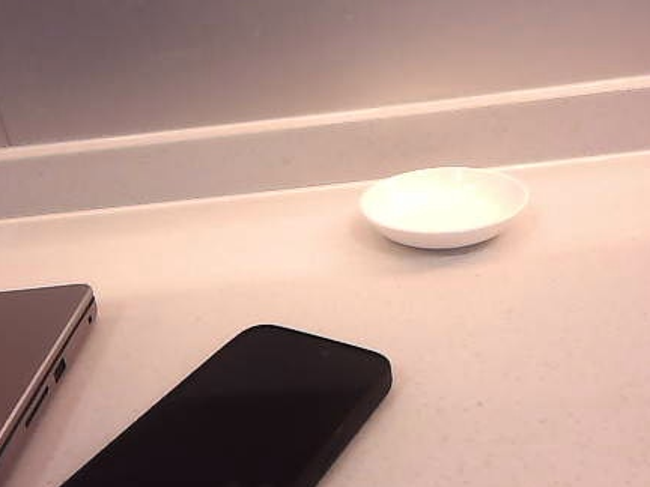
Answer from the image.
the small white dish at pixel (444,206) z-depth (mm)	447
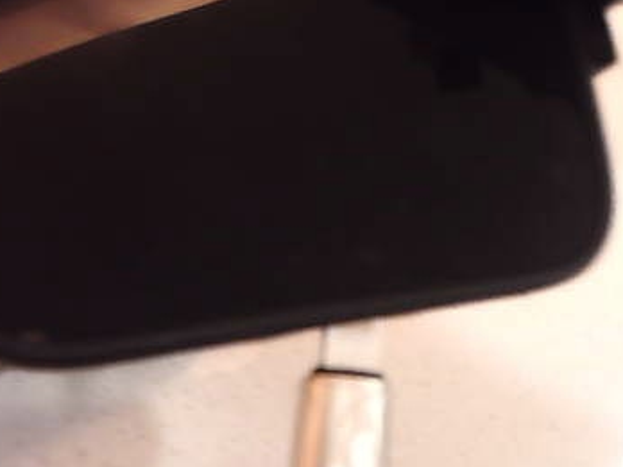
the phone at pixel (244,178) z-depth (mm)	83
